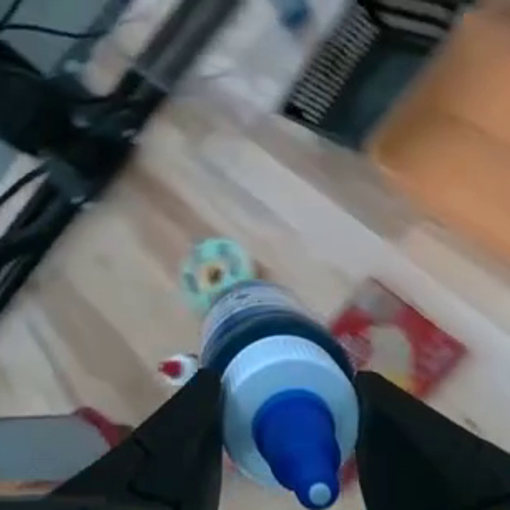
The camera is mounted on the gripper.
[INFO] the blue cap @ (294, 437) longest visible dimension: 21 mm
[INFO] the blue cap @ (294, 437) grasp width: 12 mm
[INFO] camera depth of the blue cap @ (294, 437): 87 mm
